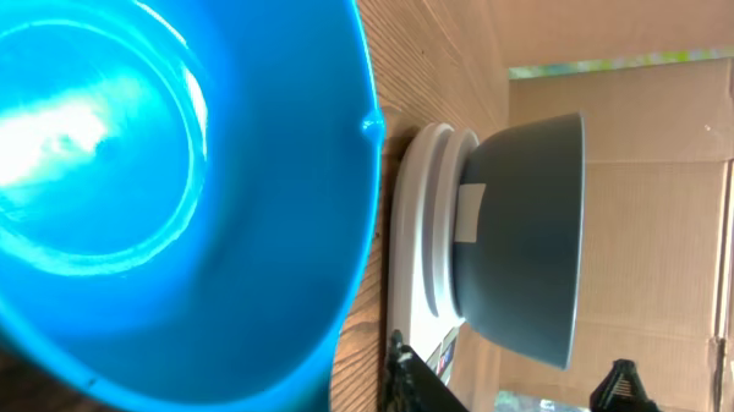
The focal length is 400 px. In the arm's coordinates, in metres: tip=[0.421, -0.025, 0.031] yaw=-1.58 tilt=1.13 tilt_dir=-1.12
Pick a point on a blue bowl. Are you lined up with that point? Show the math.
Blue bowl: pixel (191, 246)
Spot straight below the gripper: (199, 330)
Error right in the image ≈ -0.008 m
Error up in the image ≈ 0.026 m
Image right, in the arm's axes = (cos(yaw), sin(yaw)) = (cos(-1.58), sin(-1.58)) = (-0.009, -1.000)
Image up, in the arm's axes = (-sin(yaw), cos(yaw)) = (1.000, -0.009)
Move = error right × image right + error up × image up = -0.008 × (-0.009, -1.000) + 0.026 × (1.000, -0.009) = (0.026, 0.008) m
Goal = tip + move = (0.421, -0.025) + (0.026, 0.008) = (0.447, -0.017) m
Distance to move = √(0.026² + 0.008²) = 0.027 m
Lined up (within 0.02 m)? 0.027 ≥ 0.02, so no
